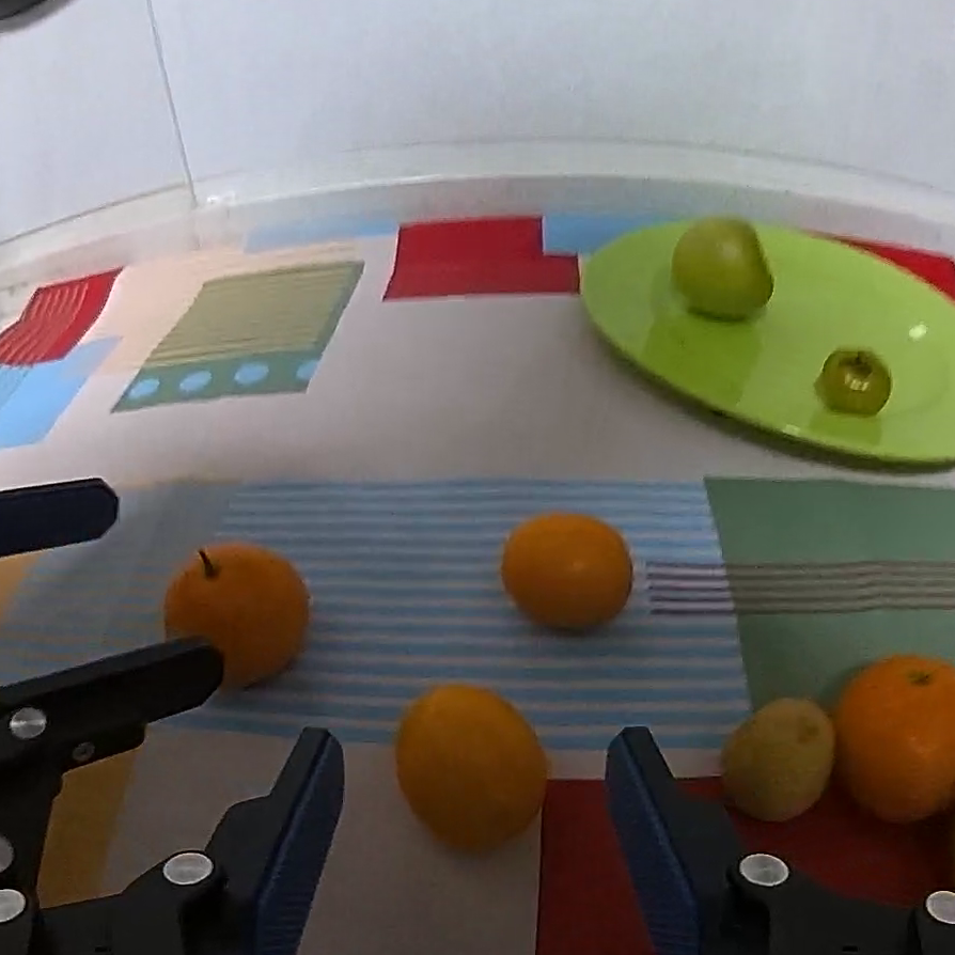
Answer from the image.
Query: In the real world, how wide is the orange at 467,757?
[A] 1.1 centimetres
[B] 1.9 centimetres
[C] 3.1 centimetres
[D] 5.2 centimetres
Result: C
Query: Find the distance between the yellowish fruit at 776,763 and the lime green plate at 835,295.
[A] 28.8 centimetres
[B] 48.0 centimetres
Result: A
